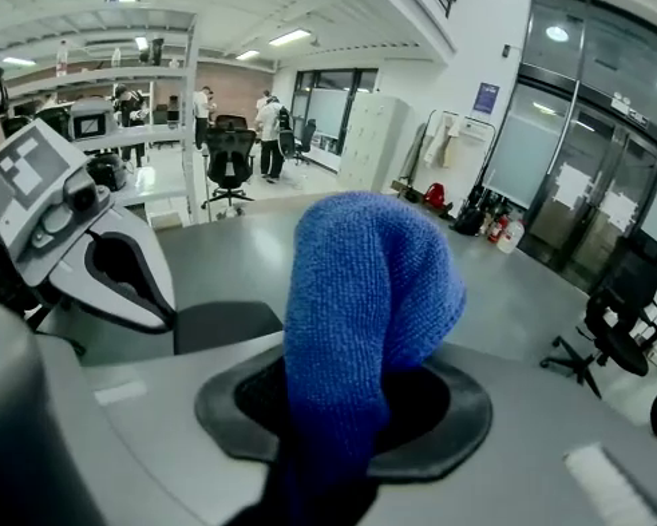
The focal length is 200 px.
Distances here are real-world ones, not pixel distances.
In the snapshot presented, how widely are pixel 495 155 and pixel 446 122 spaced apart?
3.189 ft

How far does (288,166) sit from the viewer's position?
13.937 feet

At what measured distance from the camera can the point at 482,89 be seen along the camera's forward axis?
1.702 m

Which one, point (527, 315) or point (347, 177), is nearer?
point (527, 315)

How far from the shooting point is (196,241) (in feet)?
4.559

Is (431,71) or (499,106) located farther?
(431,71)

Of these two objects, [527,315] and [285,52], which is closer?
[527,315]

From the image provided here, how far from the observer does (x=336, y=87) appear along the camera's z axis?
3838mm

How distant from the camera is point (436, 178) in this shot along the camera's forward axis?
2.681m

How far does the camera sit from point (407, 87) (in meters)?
2.484

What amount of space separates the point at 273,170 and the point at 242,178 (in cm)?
136.4

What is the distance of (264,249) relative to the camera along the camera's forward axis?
1499 millimetres

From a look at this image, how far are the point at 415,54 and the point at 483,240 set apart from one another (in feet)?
10.696

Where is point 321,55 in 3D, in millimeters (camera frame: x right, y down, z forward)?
(-297, -5023, 3415)

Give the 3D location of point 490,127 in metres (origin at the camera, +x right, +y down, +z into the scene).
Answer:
(2.191, -1.770, 1.840)

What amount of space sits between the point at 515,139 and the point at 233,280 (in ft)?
12.660

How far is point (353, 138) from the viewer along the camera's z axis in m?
3.263

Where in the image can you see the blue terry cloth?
(367,299)
